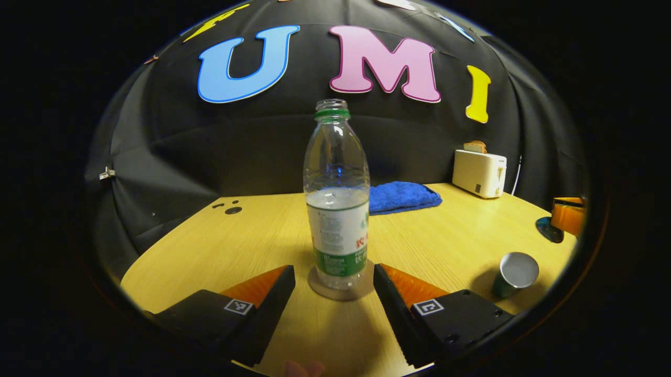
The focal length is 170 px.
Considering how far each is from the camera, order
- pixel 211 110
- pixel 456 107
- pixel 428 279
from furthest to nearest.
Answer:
1. pixel 456 107
2. pixel 211 110
3. pixel 428 279

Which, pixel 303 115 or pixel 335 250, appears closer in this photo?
pixel 335 250

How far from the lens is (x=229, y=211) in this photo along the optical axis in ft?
1.371

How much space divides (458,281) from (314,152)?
260mm

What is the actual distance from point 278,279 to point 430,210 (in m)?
0.395

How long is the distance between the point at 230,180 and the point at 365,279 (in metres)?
0.509

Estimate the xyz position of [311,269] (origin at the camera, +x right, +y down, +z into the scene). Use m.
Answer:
(-0.040, 0.128, 0.222)

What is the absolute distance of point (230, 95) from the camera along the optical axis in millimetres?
305

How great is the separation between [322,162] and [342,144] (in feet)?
0.072

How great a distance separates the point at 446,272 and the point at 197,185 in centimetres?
73.1

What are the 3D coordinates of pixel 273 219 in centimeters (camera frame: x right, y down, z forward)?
(-15.8, 7.5, 38.5)

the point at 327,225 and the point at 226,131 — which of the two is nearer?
the point at 327,225

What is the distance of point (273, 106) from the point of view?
14.19 inches

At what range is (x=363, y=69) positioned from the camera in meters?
0.331

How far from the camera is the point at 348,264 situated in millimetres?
162

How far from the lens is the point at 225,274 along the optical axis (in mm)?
191

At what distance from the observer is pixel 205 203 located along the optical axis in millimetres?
485

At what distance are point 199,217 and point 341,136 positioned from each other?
0.507 m

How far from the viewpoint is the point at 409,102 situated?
0.402 m

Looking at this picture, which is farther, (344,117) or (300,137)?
(300,137)

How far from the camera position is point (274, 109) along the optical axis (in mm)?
367

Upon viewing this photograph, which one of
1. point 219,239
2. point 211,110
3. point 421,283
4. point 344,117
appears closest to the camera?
point 421,283

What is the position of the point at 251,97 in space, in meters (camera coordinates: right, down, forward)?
(-0.225, -0.277, 0.331)
